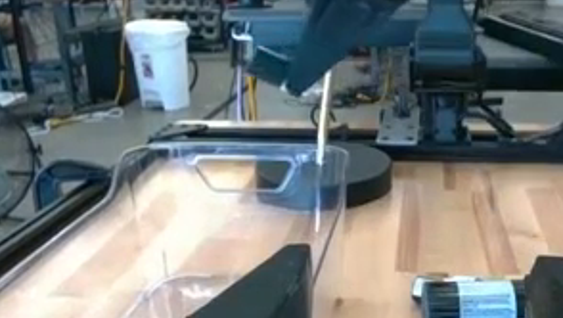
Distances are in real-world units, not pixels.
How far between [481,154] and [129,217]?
407 millimetres

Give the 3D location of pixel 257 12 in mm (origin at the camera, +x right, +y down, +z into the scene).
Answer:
(-41, -276, 1193)

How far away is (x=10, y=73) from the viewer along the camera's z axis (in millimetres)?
4006

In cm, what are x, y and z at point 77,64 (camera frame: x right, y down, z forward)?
(-125.9, -59.4, 411.3)

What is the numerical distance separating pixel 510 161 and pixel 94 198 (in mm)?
464

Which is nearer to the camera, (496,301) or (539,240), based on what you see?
(496,301)

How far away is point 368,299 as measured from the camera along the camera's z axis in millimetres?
459

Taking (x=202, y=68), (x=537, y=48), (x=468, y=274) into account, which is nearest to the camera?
(x=468, y=274)

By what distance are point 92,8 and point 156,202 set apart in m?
4.10

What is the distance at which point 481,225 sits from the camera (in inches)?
21.84

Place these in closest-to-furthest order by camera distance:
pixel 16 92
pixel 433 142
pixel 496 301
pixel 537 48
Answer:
pixel 496 301
pixel 433 142
pixel 537 48
pixel 16 92

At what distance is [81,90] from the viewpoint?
13.664ft

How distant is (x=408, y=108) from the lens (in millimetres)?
819

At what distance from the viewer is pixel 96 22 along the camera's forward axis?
4.18 metres

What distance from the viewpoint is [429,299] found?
0.40 m

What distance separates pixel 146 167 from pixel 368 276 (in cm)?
21.1

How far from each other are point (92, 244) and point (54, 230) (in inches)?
6.20

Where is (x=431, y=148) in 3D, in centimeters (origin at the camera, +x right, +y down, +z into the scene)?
(17.8, -1.2, 71.6)

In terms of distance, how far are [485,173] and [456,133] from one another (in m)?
0.08

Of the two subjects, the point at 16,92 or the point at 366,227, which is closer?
the point at 366,227

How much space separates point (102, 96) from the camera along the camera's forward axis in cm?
424.3

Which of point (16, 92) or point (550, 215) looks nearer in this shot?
point (550, 215)

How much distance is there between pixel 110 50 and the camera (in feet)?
13.81
